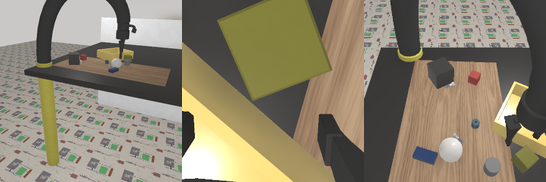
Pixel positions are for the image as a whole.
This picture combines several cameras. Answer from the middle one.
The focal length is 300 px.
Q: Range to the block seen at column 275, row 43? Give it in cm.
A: 13.7 cm.
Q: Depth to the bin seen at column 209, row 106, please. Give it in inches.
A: 5.4 in.
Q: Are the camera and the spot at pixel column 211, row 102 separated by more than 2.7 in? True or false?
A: True.
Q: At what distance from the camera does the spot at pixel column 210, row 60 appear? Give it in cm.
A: 18.2 cm.
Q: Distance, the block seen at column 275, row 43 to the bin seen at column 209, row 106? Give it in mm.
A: 41 mm.
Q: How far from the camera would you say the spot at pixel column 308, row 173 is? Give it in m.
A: 0.165 m.
